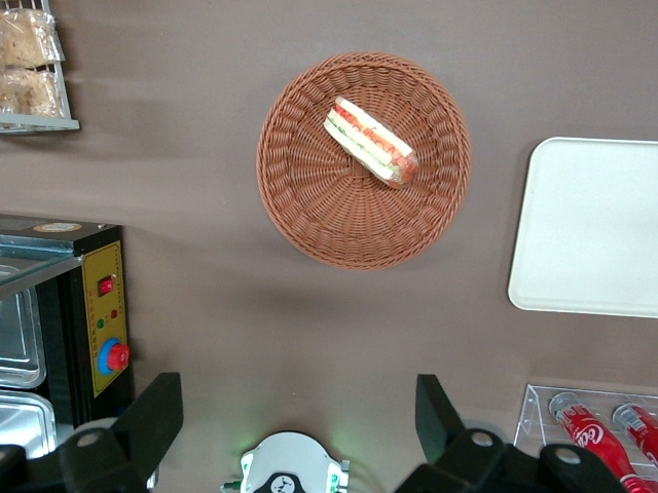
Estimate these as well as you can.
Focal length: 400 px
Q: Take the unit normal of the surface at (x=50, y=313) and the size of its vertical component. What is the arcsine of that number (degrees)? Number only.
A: 83
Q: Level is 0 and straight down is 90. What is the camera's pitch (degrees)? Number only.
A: 75
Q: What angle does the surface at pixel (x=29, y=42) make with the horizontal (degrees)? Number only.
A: 10
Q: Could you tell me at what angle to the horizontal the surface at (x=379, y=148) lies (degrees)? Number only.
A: 40
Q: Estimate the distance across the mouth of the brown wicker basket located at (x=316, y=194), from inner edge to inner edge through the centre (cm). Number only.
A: 28
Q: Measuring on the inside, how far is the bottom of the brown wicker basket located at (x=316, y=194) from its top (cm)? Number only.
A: 5
